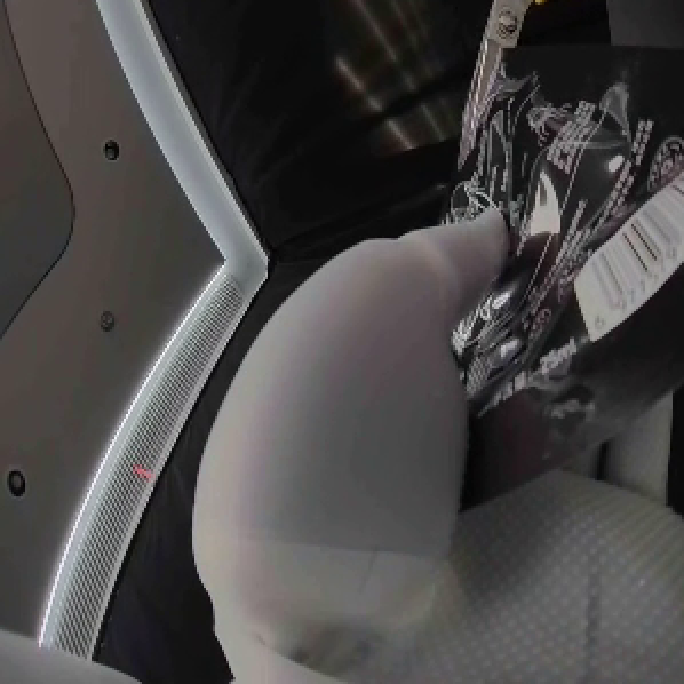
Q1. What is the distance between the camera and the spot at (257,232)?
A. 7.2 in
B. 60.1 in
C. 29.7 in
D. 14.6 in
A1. B

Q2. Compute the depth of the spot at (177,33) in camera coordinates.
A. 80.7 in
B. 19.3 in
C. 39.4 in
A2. C

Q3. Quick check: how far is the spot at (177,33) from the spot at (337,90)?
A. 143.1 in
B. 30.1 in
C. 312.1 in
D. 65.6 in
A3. B

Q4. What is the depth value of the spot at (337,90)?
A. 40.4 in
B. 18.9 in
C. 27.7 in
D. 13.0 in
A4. A

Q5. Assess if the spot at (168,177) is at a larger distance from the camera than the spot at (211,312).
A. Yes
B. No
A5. B

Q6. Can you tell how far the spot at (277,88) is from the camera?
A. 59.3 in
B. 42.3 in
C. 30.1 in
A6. B

